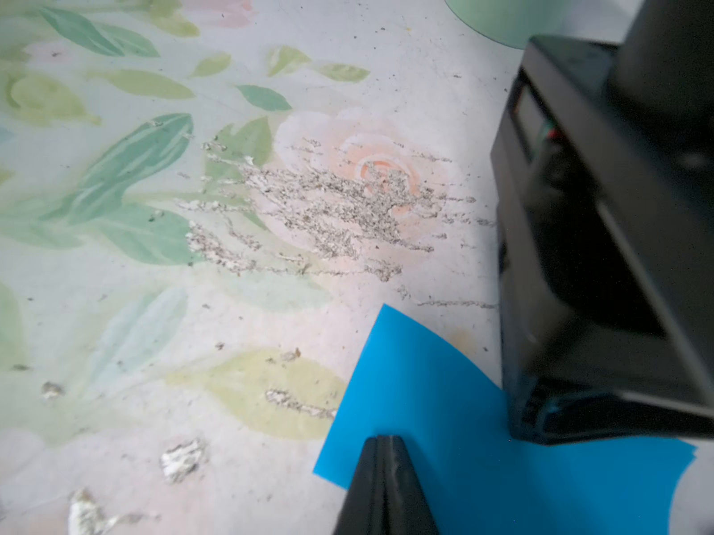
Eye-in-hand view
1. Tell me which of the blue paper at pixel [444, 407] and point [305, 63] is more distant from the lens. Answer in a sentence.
Seen from the camera, of the blue paper at pixel [444, 407] and point [305, 63] the further one is point [305, 63].
